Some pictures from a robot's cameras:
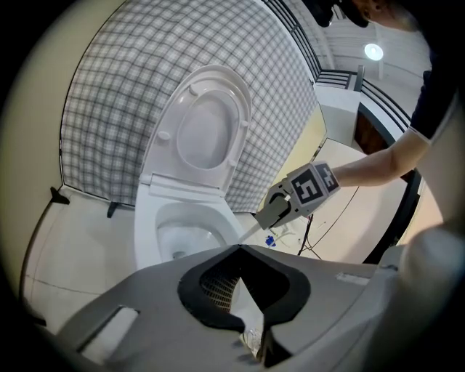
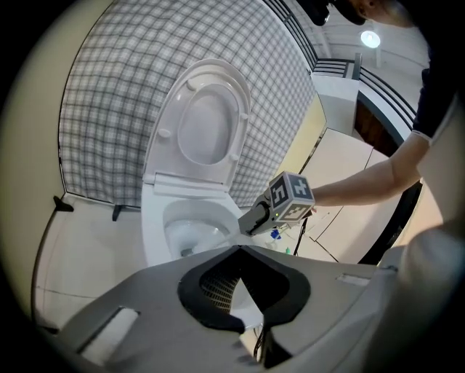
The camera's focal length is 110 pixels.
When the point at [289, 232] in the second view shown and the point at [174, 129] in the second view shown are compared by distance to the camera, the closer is the point at [174, 129] in the second view shown.
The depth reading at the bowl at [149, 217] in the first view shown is 24.2 cm.
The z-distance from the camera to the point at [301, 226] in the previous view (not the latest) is 109.2 cm.
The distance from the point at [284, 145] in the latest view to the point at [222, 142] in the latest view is 89.2 cm.
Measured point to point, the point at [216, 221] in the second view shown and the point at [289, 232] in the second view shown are 120.8 cm apart.
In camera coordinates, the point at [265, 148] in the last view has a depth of 97.5 cm.
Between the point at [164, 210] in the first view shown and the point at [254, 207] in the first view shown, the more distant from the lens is the point at [254, 207] in the first view shown.
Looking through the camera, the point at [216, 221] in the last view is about 47.5 cm away.
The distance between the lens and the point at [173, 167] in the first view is 37.0 cm.
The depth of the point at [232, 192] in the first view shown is 103.8 cm.
